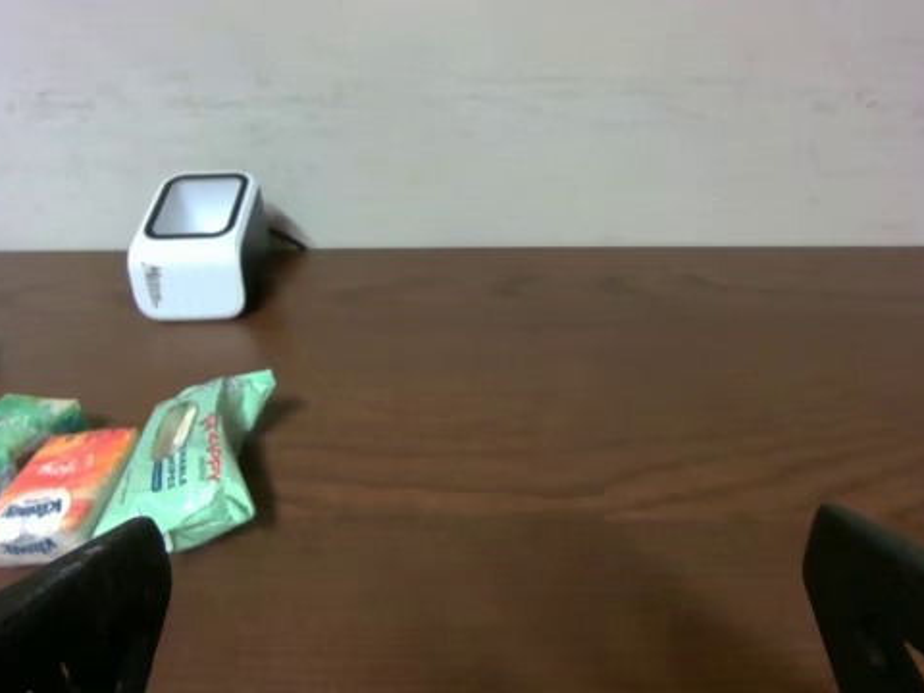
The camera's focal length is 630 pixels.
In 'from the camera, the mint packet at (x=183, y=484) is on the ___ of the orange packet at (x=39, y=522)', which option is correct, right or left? Right
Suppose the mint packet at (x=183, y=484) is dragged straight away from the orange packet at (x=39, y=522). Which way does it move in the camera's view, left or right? Right
